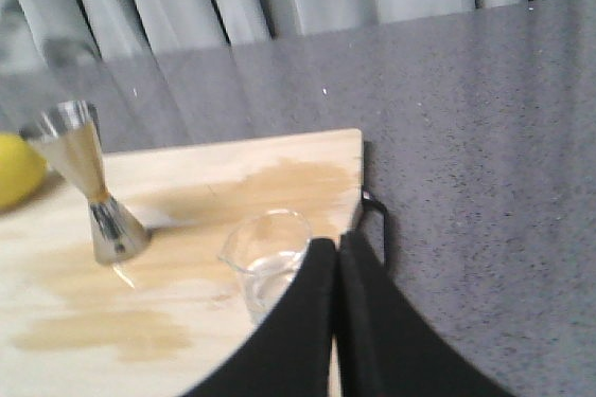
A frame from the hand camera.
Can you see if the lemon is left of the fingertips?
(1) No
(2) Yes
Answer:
2
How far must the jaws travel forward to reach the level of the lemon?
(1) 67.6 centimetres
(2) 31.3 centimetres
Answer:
2
